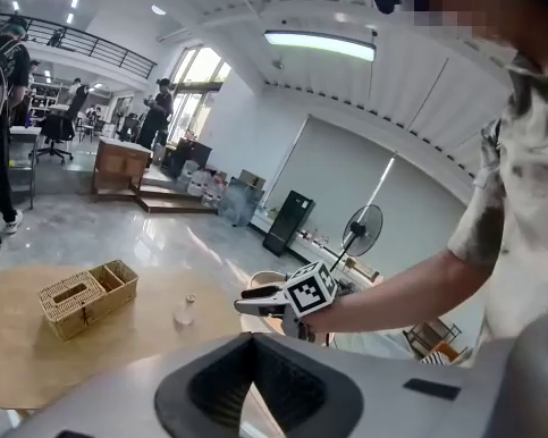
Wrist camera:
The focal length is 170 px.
### Any small container in view? Yes or no?
Yes

